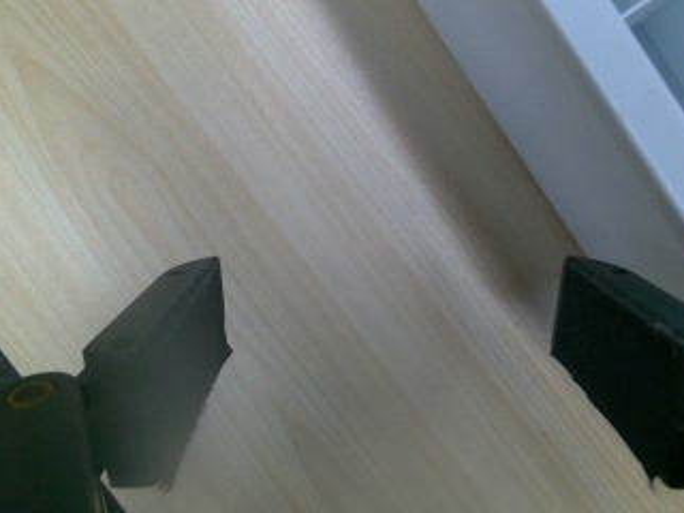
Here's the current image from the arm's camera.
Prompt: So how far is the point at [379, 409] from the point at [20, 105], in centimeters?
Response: 16.7 centimeters

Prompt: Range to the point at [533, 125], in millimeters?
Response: 130 millimeters

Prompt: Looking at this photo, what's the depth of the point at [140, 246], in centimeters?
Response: 16.6 centimeters

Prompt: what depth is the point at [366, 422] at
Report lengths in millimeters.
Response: 167 millimeters

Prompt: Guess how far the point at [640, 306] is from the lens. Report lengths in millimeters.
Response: 74 millimeters

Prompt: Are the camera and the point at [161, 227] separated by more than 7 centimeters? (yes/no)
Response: yes

